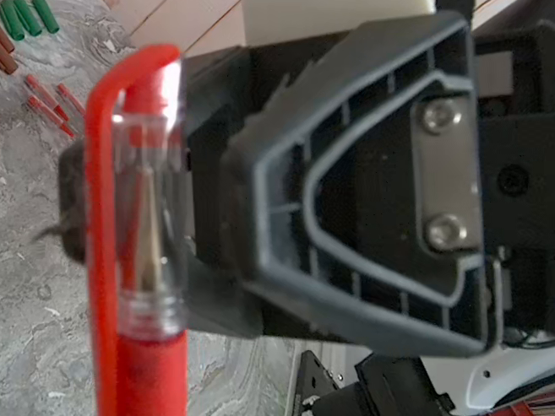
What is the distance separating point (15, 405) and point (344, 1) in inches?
11.17

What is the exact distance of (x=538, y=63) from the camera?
0.477 ft

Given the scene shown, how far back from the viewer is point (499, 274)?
0.15 metres

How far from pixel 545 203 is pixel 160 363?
10.4cm

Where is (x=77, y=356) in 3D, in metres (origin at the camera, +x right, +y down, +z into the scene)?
(-0.138, 0.096, 0.371)

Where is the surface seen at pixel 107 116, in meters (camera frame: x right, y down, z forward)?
(-0.022, -0.011, 0.069)

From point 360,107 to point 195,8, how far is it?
72.1 cm

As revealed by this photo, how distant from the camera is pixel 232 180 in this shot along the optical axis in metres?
0.07

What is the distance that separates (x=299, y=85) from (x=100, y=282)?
4.3cm

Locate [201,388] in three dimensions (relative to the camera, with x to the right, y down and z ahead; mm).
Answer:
(-67, 141, 477)

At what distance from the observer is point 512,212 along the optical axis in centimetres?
14.9

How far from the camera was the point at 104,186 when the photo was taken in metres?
0.07

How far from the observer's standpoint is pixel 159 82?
0.07m

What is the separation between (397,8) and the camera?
5.43 inches

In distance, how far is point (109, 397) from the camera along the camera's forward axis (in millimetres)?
80

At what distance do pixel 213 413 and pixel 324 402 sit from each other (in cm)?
13.7

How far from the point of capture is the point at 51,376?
1.125 feet
